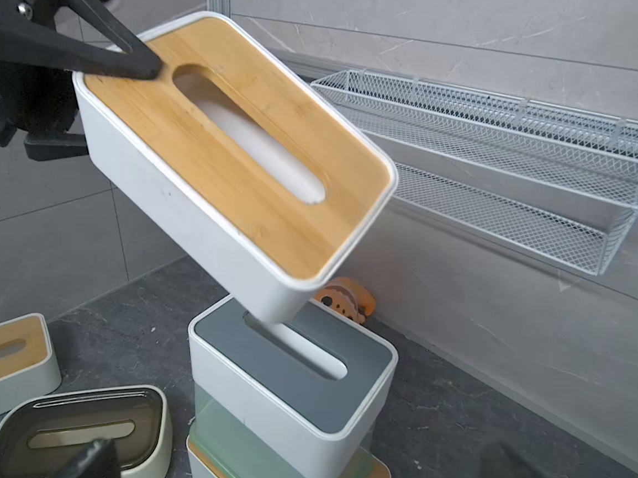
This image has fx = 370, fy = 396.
Query: Is the grey lid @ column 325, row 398 closer to the camera or farther from it than the bamboo-lidded box @ column 232, row 154?
A: farther
B: closer
Result: A
Query: To be placed on the bamboo-lidded box @ column 232, row 154, does the grey lid have to go down or up in the frame?
A: up
B: down
Result: A
Query: Would you say the bamboo-lidded box @ column 232, row 154 is narrower than 3.9 inches?
A: No
B: Yes
Result: A
